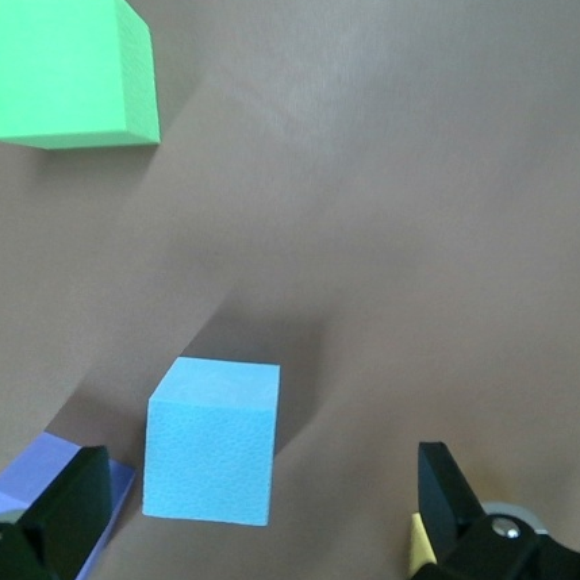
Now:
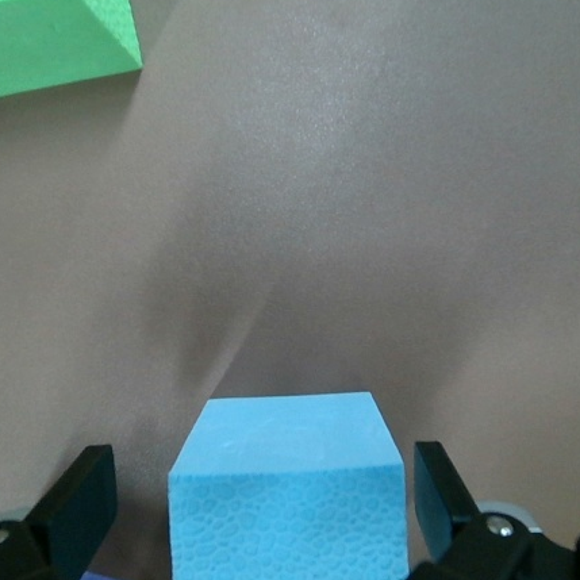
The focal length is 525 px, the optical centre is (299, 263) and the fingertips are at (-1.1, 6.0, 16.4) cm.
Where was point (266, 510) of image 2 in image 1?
[199, 424]
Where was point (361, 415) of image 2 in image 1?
[266, 380]
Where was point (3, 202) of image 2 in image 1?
[61, 216]
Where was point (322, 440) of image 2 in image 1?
[237, 391]
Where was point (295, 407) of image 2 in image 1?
[230, 369]
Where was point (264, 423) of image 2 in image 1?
[208, 377]
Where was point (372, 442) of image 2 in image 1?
[265, 397]
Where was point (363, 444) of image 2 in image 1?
[259, 397]
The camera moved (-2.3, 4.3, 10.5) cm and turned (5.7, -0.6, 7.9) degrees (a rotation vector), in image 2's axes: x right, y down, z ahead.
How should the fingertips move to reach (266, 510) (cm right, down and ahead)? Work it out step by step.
Match in image 1: (199, 424)
Lens distortion: small
Corrected for the turn = (199, 424) rotated by (-5.7, 0.6, -7.9) degrees = (229, 495)
Shift in x = 229 - 266 = -37 px
Pixels from centre = 229 - 299 = -70 px
Depth = (focal length * move right - pixels from centre * move ahead) / shift = (525 * (-2.3) - (-70) * 10.5) / (-37) = (-1207.5 - (-735)) / (-37) = -472.5 / (-37) = 12.8 cm
Right of the camera = (x - centre x) * depth / focal length = (266 - 299) * 12.8 / 525 = -0.8 cm
Down from the camera = (y - centre y) * depth / focal length = (510 - 263) * 12.8 / 525 = 6.0 cm
From the fingertips = (right, down, depth) - fingertips = (-0.8, 6.0, 12.8) - (-1.1, 6.0, 16.4) = (0.3, 0.0, -3.6) cm
Would closing now pinch that exact spot? maybe
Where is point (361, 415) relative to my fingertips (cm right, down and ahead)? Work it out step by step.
Match in image 1: (266, 380)
Lens distortion: small
Corrected for the turn = (266, 380) rotated by (-5.7, 0.6, -7.9) degrees = (291, 439)
Shift in x = 291 - 361 = -70 px
Pixels from centre = 291 - 299 = -8 px
Depth = (focal length * move right - pixels from centre * move ahead) / shift = (525 * (-2.3) - (-8) * 10.5) / (-70) = (-1207.5 - (-84)) / (-70) = -1123.5 / (-70) = 16.1 cm
Right of the camera = (x - centre x) * depth / focal length = (361 - 299) * 16.1 / 525 = 1.9 cm
Down from the camera = (y - centre y) * depth / focal length = (415 - 263) * 16.1 / 525 = 4.7 cm
From the fingertips = (right, down, depth) - fingertips = (1.9, 4.7, 16.1) - (-1.1, 6.0, 16.4) = (3.0, -1.3, -0.3) cm
Would closing now pinch that exact spot? maybe
